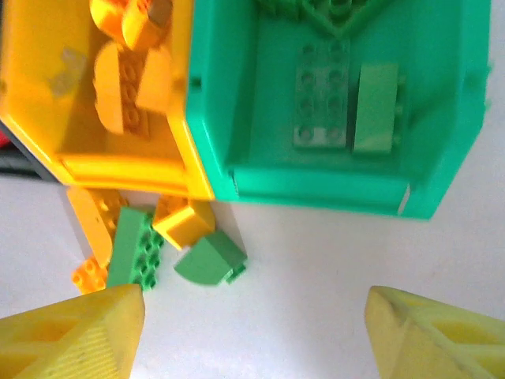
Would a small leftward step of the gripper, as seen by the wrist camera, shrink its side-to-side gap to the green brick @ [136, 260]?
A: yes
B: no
A
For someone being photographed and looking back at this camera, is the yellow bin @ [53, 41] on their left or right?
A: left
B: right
B
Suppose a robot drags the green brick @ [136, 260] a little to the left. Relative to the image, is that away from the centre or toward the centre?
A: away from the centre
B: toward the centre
A
